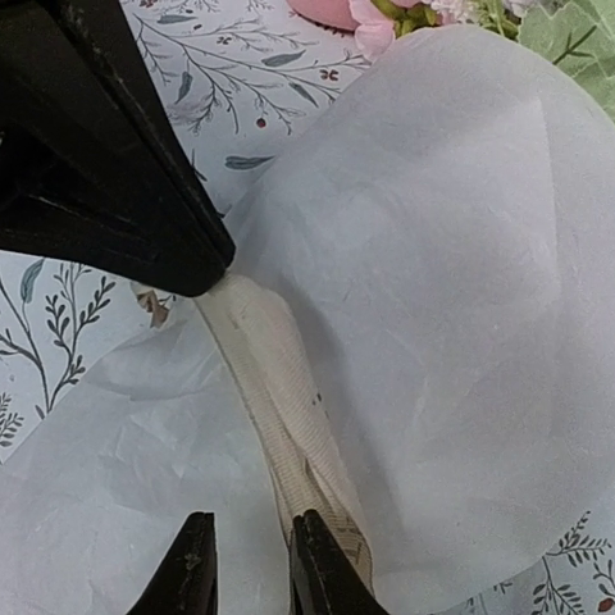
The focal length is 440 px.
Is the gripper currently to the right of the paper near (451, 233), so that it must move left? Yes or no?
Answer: No
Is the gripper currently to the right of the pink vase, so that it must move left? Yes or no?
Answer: No
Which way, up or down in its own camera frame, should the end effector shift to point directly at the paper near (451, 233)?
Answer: up
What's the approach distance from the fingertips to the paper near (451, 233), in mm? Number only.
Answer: 55
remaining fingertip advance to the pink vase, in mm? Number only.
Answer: 279
